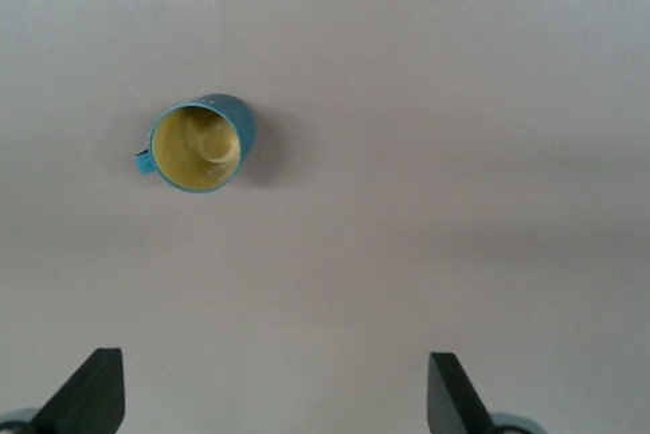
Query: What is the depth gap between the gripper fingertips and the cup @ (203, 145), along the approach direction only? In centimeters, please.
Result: ~39.8cm
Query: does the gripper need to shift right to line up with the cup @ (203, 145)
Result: no
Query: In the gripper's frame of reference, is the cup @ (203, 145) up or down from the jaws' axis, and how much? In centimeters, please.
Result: up 4.4cm
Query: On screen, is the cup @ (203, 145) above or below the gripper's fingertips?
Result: above
